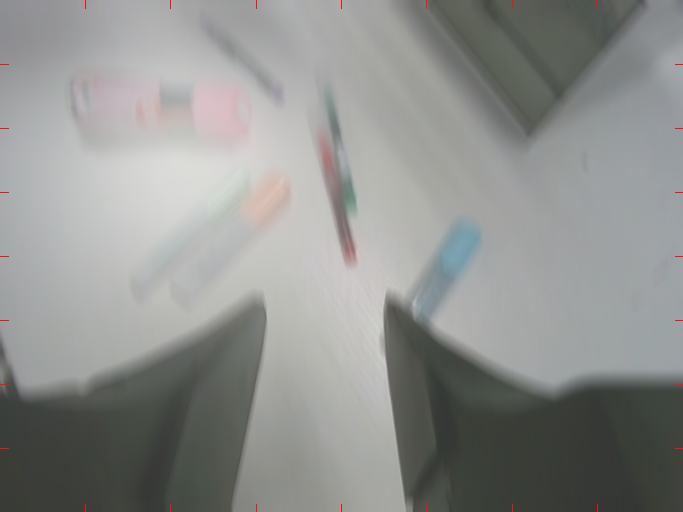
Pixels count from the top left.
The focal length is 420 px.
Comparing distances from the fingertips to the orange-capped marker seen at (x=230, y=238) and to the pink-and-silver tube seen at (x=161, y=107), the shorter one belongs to the orange-capped marker.
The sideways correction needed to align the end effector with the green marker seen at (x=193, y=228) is 4 inches left.
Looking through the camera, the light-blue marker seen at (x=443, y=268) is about 12 inches away.
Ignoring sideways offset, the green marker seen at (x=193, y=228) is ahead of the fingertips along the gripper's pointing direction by 5 inches.
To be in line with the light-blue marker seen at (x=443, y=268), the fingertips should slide 3 inches right.
